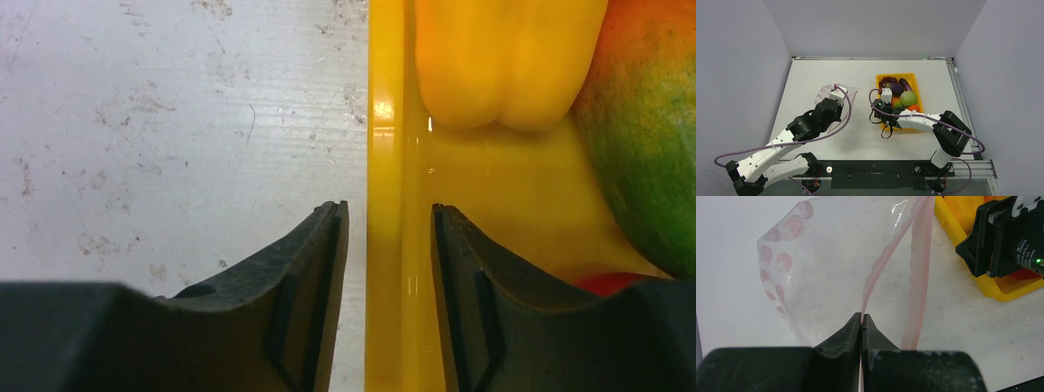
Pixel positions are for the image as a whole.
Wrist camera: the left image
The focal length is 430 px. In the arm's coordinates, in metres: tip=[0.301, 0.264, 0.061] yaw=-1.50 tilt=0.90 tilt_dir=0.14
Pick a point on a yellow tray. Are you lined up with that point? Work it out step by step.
Yellow tray: pixel (385, 70)
Where the gripper would land if lowered straight down: (387, 211)
Offset right in the image ~ 0.000 m
Offset up in the image ~ 0.047 m
Image right, in the arm's axes = (cos(yaw), sin(yaw)) = (cos(-1.50), sin(-1.50)) = (0.071, -0.997)
Image up, in the arm's axes = (-sin(yaw), cos(yaw)) = (0.997, 0.071)
Move = offset right * image right + offset up * image up = 0.000 * (0.071, -0.997) + 0.047 * (0.997, 0.071) = (0.047, 0.003) m
Goal = tip + move = (0.301, 0.264) + (0.047, 0.003) = (0.348, 0.267) m
Length of the move = sqrt(0.047**2 + 0.003**2) = 0.047 m
Lined up (within 0.02 m)? 0.047 >= 0.02, so no
